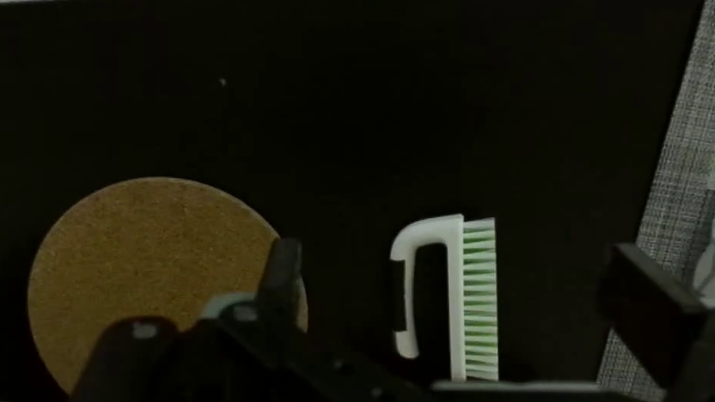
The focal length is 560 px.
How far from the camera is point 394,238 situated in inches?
14.27

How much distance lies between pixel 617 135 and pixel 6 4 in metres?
0.377

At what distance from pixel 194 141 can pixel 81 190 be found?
3.19 inches

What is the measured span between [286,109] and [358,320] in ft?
0.480

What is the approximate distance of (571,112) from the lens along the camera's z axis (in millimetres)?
346

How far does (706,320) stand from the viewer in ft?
0.387

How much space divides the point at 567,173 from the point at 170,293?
264mm

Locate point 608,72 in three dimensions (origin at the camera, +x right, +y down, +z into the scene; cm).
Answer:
(15.0, -7.7, 34.1)

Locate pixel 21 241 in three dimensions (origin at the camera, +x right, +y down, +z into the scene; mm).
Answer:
(-220, 26, 361)

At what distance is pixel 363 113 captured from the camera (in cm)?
34.5

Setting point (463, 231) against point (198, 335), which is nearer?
point (198, 335)

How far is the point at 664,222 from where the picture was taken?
360mm

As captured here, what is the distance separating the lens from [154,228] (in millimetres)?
354

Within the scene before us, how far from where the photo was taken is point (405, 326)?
353 millimetres

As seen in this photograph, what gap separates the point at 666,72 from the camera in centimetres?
34.2

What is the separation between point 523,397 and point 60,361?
34.9cm

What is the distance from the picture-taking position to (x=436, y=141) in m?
0.349

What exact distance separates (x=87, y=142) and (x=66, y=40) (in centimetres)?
6.2

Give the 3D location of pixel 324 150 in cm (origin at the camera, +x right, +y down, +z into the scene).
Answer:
(-2.1, -3.1, 35.1)

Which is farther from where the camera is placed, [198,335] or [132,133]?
[132,133]
